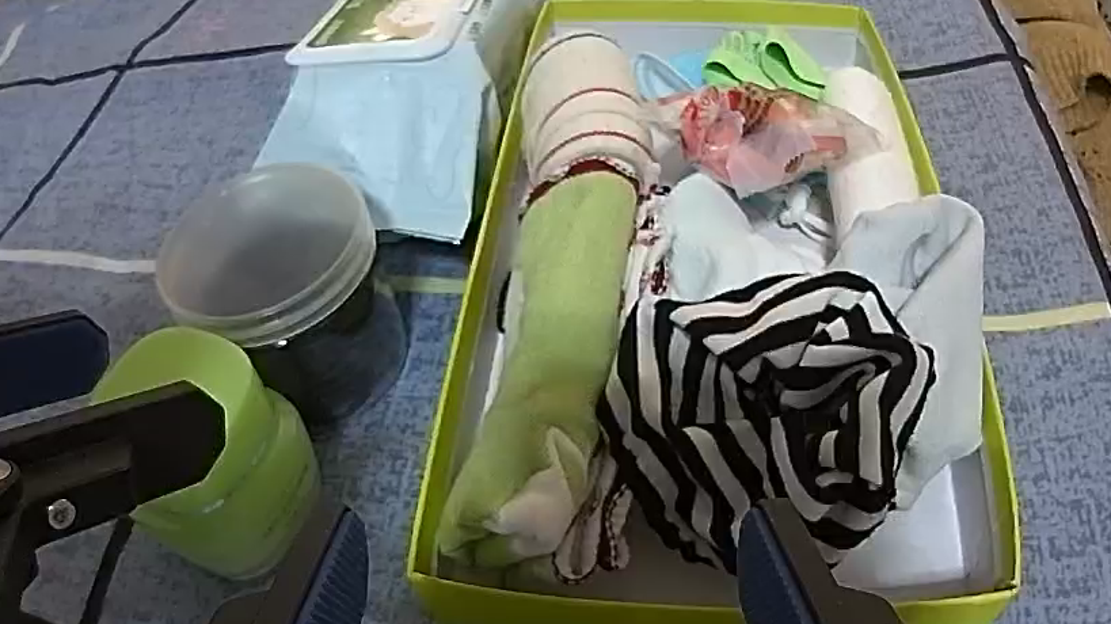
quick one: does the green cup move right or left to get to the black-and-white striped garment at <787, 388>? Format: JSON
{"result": "right"}
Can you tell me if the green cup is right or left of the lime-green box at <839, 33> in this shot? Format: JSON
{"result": "left"}
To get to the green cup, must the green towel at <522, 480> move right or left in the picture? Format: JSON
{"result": "left"}
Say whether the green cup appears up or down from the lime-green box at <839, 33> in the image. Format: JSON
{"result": "down"}
